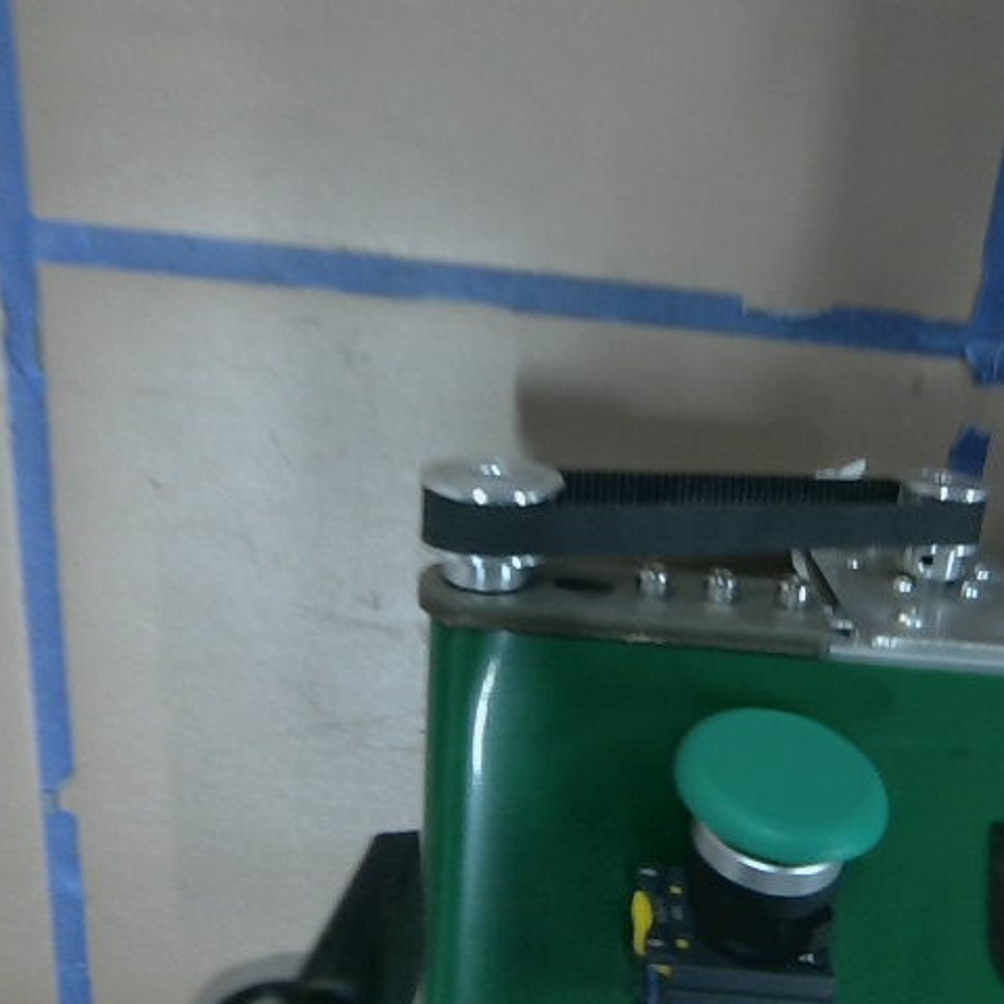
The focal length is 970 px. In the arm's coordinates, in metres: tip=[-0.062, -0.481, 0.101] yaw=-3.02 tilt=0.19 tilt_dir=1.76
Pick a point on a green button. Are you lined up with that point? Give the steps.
Green button: at (779, 791)
Going straight down, the gripper lands at: (686, 773)
Gap right in the image ≈ 0.017 m
Gap up in the image ≈ -0.001 m
Image right, in the arm's axes = (cos(yaw), sin(yaw)) = (cos(-3.02), sin(-3.02)) = (-0.993, -0.121)
Image up, in the arm's axes = (-sin(yaw), cos(yaw)) = (0.121, -0.993)
Move = gap right × image right + gap up × image up = 0.017 × (-0.993, -0.121) + (-0.001) × (0.121, -0.993) = (-0.017, -0.001) m
New position = tip + move = (-0.062, -0.481) + (-0.017, -0.001) = (-0.079, -0.482) m
Length of the move = √((-0.017)² + (-0.001)²) = 0.017 m
Lined up (within 0.02 m)? 0.017 < 0.02, so yes
